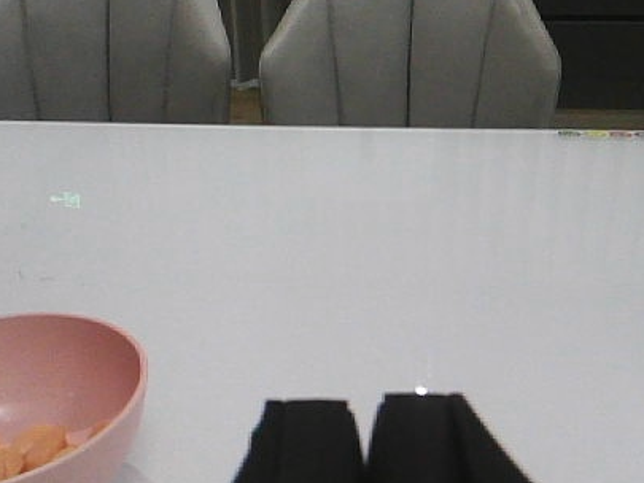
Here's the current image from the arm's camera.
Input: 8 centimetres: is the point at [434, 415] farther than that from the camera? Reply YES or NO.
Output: YES
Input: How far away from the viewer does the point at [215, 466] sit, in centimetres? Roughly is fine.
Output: 39 centimetres
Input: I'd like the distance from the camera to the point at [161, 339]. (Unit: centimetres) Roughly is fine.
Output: 50 centimetres
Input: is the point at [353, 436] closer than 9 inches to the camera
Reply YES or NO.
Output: YES
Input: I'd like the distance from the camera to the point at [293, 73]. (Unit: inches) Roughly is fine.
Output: 49 inches
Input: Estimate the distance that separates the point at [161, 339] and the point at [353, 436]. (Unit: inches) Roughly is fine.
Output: 16 inches
